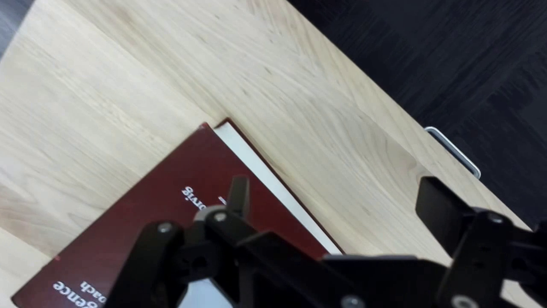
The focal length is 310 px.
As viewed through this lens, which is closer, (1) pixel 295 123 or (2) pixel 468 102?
(1) pixel 295 123

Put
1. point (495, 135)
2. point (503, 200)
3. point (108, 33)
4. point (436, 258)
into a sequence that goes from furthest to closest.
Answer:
point (503, 200) > point (495, 135) > point (436, 258) > point (108, 33)

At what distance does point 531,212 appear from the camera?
127.7 cm

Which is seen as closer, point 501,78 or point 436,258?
point 436,258

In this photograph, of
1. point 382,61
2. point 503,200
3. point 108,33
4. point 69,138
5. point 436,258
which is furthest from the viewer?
point 503,200

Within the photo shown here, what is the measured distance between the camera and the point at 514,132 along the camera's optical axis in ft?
3.858

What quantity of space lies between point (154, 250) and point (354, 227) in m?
0.236

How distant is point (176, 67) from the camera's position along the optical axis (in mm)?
257

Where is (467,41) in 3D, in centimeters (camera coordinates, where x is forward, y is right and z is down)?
(108.5, 66.5, -39.4)

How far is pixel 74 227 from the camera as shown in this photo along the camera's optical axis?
11.62 inches

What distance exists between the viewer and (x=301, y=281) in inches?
3.05

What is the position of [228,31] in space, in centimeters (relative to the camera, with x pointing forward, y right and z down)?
(24.9, -3.7, -9.8)

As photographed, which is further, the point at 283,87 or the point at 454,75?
the point at 454,75

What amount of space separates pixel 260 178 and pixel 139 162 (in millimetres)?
110

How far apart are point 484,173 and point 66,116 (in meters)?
1.387

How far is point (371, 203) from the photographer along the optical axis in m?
0.292

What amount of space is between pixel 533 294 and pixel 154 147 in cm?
26.3

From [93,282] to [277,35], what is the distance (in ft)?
0.841

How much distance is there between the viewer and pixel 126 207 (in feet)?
0.817

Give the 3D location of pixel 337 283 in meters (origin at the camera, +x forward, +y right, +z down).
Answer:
(0.075, 0.015, 0.031)

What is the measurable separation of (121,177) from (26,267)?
0.459ft

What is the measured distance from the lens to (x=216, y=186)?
0.250 metres

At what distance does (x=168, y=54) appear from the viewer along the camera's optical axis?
9.98 inches
